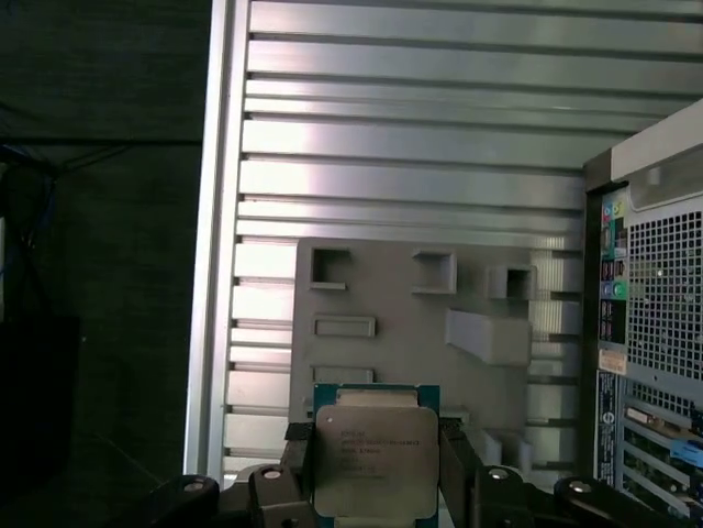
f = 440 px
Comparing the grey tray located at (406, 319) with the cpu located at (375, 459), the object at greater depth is the grey tray.
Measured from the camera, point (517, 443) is 37.7 cm away.
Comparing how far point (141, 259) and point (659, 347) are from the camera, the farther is point (141, 259).
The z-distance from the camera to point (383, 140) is 42.0 cm.
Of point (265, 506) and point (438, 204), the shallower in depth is point (265, 506).
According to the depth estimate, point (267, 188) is 41.7 cm from the camera.
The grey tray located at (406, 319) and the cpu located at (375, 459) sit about 25.9 cm from each other.
